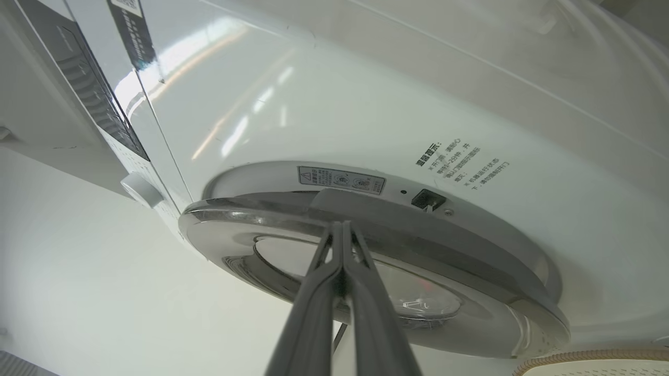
Could you work out the distance between point column 153, row 184 and point column 270, row 51 in m?
Answer:
0.30
Do you think point column 153, row 61 or point column 153, row 184 is closer to the camera?
Answer:
point column 153, row 61
What is the range offset of point column 167, row 143 behind point column 478, row 173 in m?
Answer:
0.11
